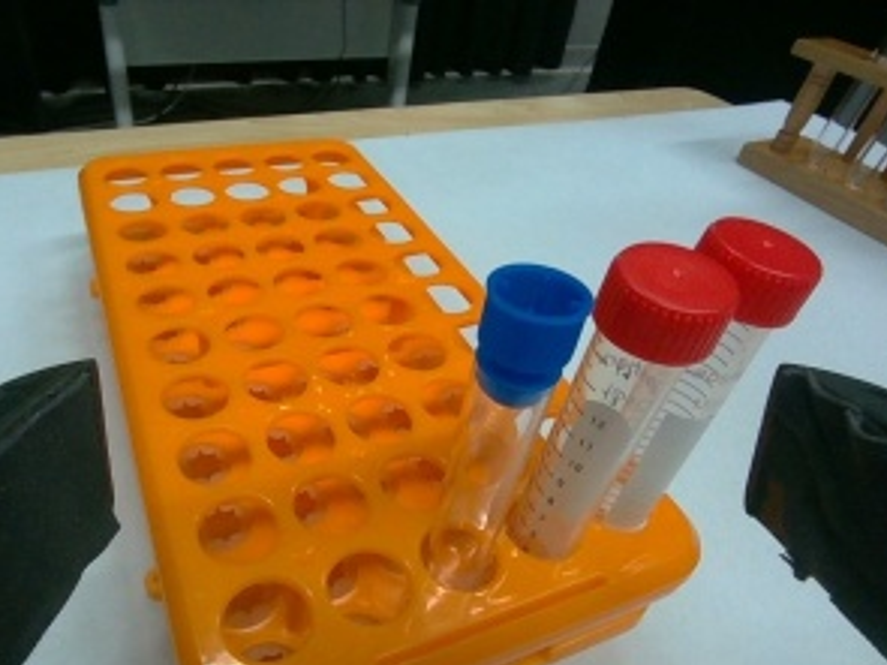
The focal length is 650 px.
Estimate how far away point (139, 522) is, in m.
0.200
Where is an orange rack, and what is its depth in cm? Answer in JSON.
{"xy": [293, 299], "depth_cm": 21.4}
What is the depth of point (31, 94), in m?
1.453
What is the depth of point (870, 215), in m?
0.405
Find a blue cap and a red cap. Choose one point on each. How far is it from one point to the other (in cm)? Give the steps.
Blue cap: pixel (536, 308), depth ≈ 10.4 cm
Red cap: pixel (669, 293), depth ≈ 10.3 cm
Gap in the image plane ≈ 2.1 cm
Depth gap = 10.4 − 10.3 = 0.1 cm
Total distance = √(gap in the image plane² + depth gap²) = √(2.1² + 0.1²) = 2.1 cm
